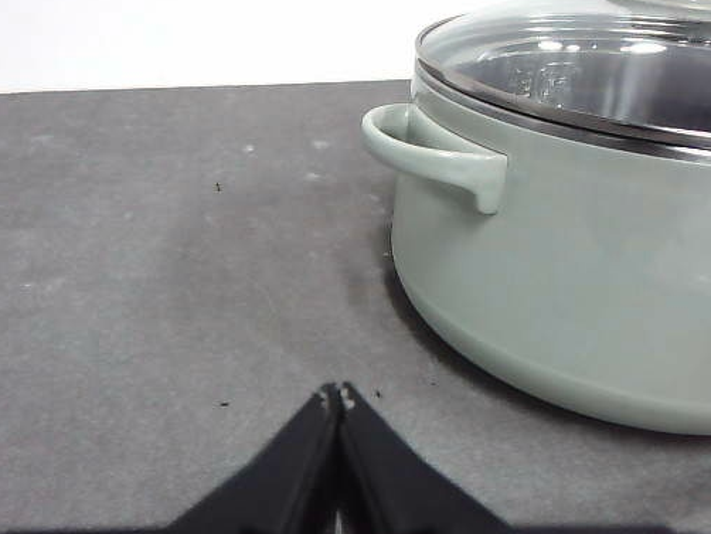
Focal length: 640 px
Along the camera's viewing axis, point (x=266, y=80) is 30.3 inches out.
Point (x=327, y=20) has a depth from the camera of 29.5 inches.
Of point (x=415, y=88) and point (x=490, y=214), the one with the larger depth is point (x=415, y=88).
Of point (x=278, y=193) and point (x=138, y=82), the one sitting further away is point (x=138, y=82).
